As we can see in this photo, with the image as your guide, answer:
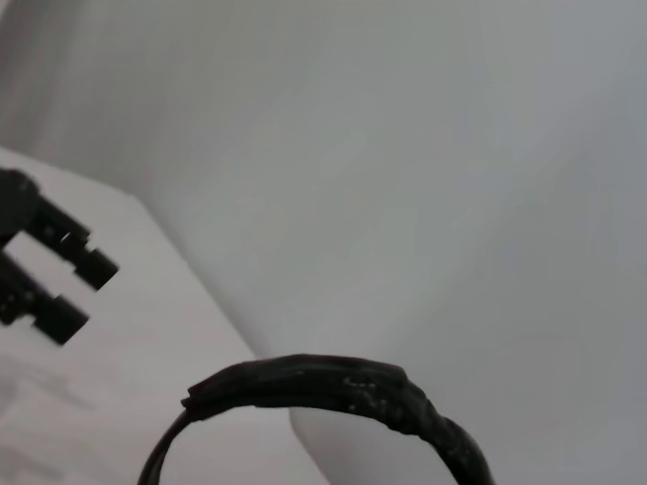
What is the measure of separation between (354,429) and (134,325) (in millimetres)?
205

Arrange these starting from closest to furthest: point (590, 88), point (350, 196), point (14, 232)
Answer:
point (14, 232), point (590, 88), point (350, 196)

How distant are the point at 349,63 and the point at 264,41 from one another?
149mm

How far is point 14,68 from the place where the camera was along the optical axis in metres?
1.237

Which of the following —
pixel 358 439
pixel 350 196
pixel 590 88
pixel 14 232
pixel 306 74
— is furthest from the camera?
pixel 306 74

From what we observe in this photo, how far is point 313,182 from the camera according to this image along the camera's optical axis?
2.038 ft

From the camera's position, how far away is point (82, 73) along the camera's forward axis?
1027 mm

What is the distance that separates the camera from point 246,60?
2.427ft

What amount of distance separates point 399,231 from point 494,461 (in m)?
0.201

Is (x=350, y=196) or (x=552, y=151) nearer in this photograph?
(x=552, y=151)

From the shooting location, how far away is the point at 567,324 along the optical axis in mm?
431

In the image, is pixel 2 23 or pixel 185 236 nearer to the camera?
pixel 185 236

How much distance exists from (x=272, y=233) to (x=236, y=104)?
0.188 metres

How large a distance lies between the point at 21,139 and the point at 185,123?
50.4cm

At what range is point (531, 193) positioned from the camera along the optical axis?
0.470 metres

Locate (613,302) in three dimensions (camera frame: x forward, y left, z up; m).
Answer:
(0.415, -0.190, -0.039)

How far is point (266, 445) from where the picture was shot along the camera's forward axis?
0.478m

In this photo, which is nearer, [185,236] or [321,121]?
[321,121]

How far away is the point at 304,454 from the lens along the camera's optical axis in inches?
19.82

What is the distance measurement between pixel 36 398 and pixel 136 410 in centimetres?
6.8

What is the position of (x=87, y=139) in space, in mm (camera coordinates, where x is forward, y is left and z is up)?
(960, 378, 162)

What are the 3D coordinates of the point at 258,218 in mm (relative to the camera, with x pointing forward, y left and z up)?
(662, 78, 27)

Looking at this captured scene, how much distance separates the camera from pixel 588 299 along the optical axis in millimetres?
426
